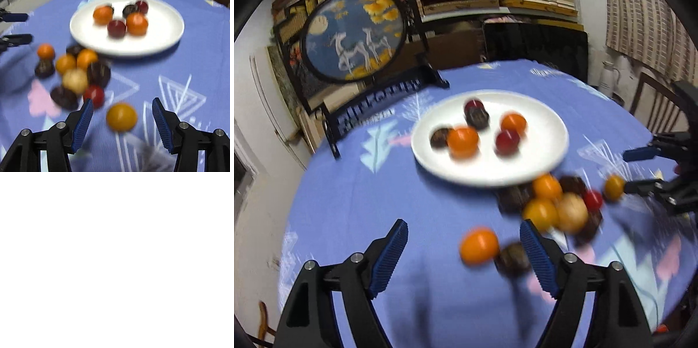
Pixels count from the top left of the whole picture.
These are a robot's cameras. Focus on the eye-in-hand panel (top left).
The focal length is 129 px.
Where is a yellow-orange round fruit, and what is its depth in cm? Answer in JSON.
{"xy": [121, 117], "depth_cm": 13.3}
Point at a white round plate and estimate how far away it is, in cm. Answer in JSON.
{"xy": [172, 38], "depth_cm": 22.9}
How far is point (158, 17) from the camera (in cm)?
30.9
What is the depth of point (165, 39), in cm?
25.1
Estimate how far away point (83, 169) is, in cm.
11.4
